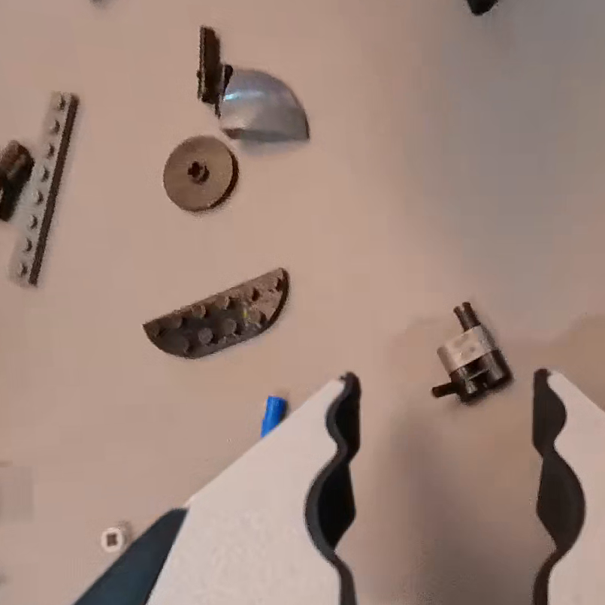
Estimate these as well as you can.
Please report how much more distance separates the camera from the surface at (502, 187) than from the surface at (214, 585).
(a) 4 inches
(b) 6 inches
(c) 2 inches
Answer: (a)
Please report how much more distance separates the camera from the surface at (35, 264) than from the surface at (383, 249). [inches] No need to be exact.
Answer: 2 inches
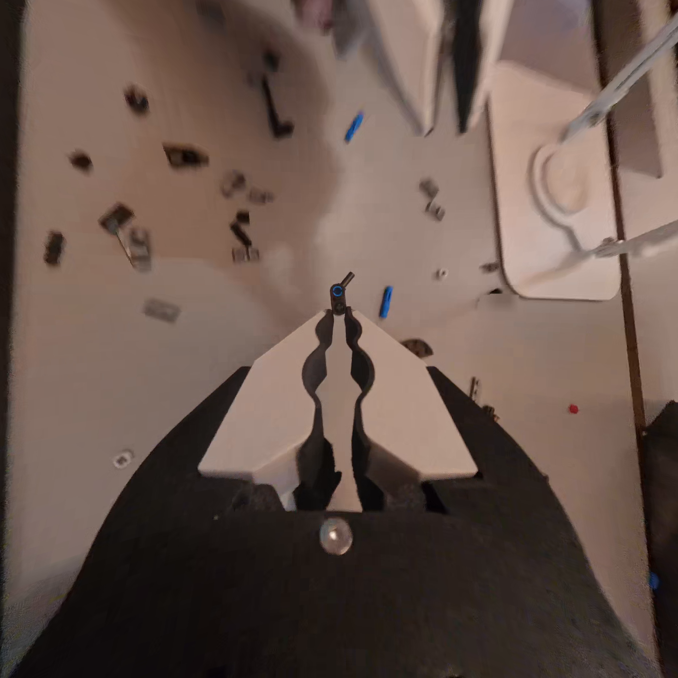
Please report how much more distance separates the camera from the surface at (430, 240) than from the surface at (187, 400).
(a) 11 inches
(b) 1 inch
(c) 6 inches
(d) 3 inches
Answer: (d)
